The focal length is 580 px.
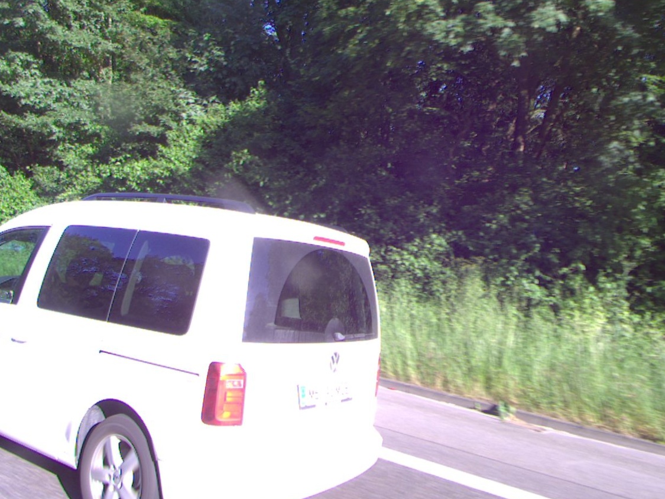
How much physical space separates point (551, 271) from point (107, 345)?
1037 cm

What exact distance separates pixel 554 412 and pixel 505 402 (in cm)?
65

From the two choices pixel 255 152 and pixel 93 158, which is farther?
pixel 93 158

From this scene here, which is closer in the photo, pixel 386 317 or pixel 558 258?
pixel 386 317

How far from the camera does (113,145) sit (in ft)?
66.8

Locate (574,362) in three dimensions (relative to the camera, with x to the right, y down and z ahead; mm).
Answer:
(3344, 1502, 7773)

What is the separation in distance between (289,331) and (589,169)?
385 inches

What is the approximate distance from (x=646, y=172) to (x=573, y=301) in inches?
106

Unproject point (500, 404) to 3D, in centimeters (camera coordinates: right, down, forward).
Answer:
(228, 200, 765)

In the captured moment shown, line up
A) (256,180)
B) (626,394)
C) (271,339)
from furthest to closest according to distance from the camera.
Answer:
(256,180) > (626,394) > (271,339)

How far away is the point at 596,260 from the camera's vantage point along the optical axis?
11.7 metres

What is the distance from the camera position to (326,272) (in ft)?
8.41

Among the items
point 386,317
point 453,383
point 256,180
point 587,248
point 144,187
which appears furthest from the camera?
point 144,187

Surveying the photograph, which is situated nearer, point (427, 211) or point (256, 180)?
point (427, 211)

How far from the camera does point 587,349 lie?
26.4 feet

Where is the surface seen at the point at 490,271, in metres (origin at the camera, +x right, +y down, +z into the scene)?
(3.33, 0.44, 12.06)

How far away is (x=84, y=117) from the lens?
66.9 feet

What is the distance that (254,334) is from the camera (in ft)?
8.99

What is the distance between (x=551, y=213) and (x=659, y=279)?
7.59 ft

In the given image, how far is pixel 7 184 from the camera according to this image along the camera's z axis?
2305 cm

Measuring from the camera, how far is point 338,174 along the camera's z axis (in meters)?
15.7

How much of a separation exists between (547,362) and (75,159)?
16581 millimetres

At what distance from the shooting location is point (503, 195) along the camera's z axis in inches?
493
